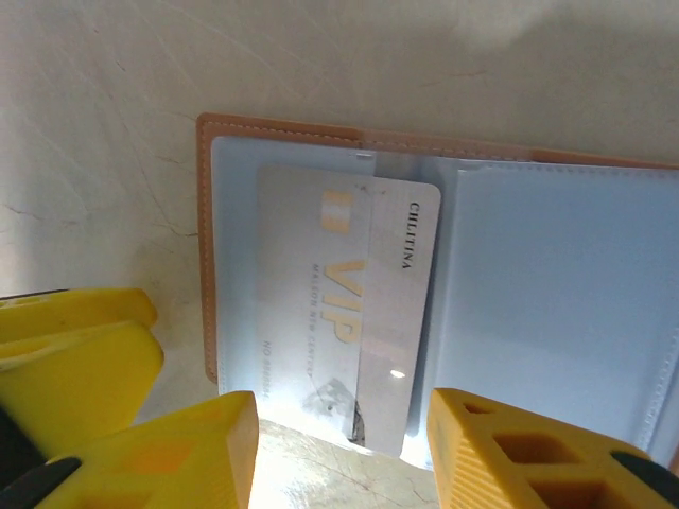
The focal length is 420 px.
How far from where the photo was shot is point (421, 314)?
11.4 centimetres

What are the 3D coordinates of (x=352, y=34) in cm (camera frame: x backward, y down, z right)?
(-11.1, -6.0, 0.5)

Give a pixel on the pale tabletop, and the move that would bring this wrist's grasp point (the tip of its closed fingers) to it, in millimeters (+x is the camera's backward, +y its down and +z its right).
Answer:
[106, 158], offset (-69, -73, -91)

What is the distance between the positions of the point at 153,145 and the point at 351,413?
11.6cm

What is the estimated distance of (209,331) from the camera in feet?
0.541

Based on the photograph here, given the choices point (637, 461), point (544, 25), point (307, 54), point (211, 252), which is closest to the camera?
point (637, 461)

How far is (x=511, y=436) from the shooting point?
0.070m

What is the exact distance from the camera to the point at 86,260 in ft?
0.606

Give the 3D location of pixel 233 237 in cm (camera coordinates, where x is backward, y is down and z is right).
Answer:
(-13.1, -0.6, -3.2)

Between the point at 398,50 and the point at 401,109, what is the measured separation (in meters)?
0.015

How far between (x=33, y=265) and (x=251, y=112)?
150mm

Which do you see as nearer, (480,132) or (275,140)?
(480,132)

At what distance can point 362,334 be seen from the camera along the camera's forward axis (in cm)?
12.2

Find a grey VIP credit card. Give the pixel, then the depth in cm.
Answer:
[345,308], 12.2 cm

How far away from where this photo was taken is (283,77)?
12.3cm

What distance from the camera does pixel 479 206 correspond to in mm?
100

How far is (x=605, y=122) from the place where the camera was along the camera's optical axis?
9.5 cm

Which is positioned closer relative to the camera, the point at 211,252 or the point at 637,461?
the point at 637,461

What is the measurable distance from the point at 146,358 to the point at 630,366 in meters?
0.123
